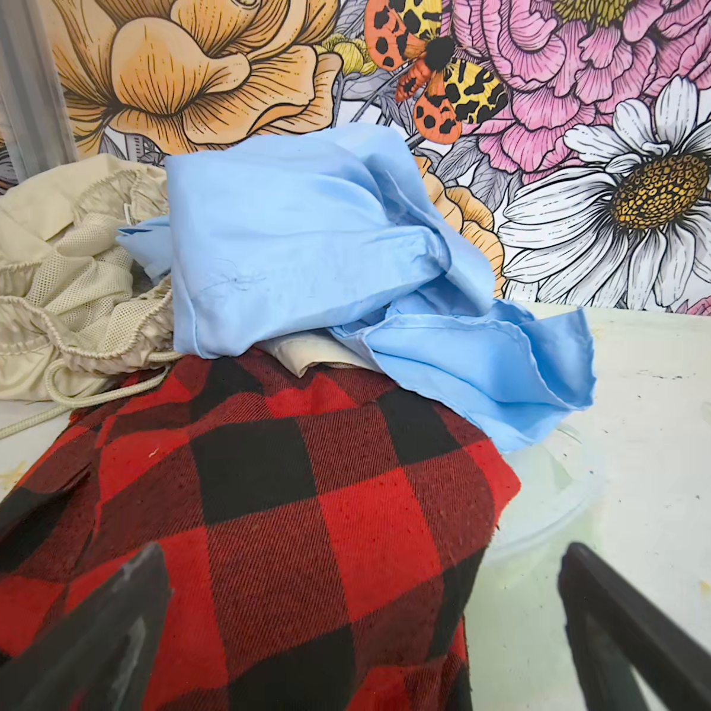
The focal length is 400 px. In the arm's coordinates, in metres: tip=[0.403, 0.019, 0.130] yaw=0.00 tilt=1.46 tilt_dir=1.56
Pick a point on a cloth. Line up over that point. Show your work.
Cloth: at (304, 493)
Going straight down, the gripper lands at: (347, 668)
Gap right in the picture ≈ -0.019 m
Gap up in the picture ≈ 0.041 m
Picture right, in the arm's axes = (cos(yaw), sin(yaw)) = (cos(0.00), sin(0.00)) = (1.000, 0.000)
Picture up, in the arm's axes = (-sin(yaw), cos(yaw)) = (0.000, 1.000)
Move = gap right · picture right + gap up · picture up = -0.019 · (1.000, 0.000) + 0.041 · (0.000, 1.000) = (-0.019, 0.041) m
Target = tip + move = (0.403, 0.019) + (-0.019, 0.041) = (0.384, 0.060) m
Distance to move = √((-0.019)² + 0.041²) = 0.045 m
Lined up before moving (within 0.02 m)? 0.045 ≥ 0.02, so no
